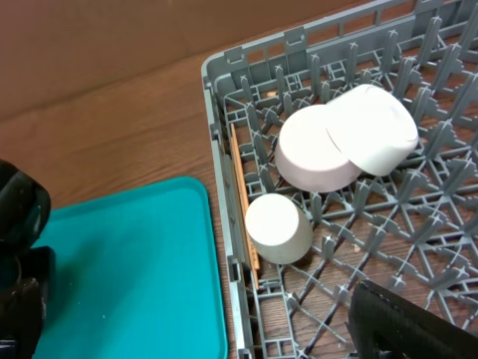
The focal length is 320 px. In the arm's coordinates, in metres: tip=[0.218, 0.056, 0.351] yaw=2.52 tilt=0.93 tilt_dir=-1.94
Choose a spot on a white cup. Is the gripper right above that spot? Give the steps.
White cup: at (276, 222)
Going straight down, the gripper lands at: (286, 329)
Offset right in the image: about 0.009 m, after correcting for the viewing angle (in raw pixels, the point is left of the landing spot)
Offset up in the image: about 0.099 m
Image right, in the arm's axes = (cos(yaw), sin(yaw)) = (cos(2.52), sin(2.52)) = (-0.813, 0.582)
Image up, in the arm's axes = (-sin(yaw), cos(yaw)) = (-0.582, -0.813)
Move = offset right * image right + offset up * image up = 0.009 * (-0.813, 0.582) + 0.099 * (-0.582, -0.813) = (-0.065, -0.075) m
New position = tip + move = (0.218, 0.056) + (-0.065, -0.075) = (0.153, -0.019) m
Length of the move = sqrt((-0.065)^2 + (-0.075)^2) = 0.099 m
Lined up (within 0.02 m)? 0.099 >= 0.02, so no
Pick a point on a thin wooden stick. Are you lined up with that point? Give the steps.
Thin wooden stick: at (236, 155)
Going straight down, the gripper lands at: (286, 329)
Offset right in the image: about -0.048 m
Offset up in the image: about 0.251 m
Image right, in the arm's axes = (cos(yaw), sin(yaw)) = (cos(2.52), sin(2.52)) = (-0.813, 0.582)
Image up, in the arm's axes = (-sin(yaw), cos(yaw)) = (-0.582, -0.813)
Move = offset right * image right + offset up * image up = -0.048 * (-0.813, 0.582) + 0.251 * (-0.582, -0.813) = (-0.107, -0.232) m
New position = tip + move = (0.218, 0.056) + (-0.107, -0.232) = (0.111, -0.176) m
Length of the move = sqrt((-0.107)^2 + (-0.232)^2) = 0.255 m
Lined up (within 0.02 m)? 0.255 >= 0.02, so no
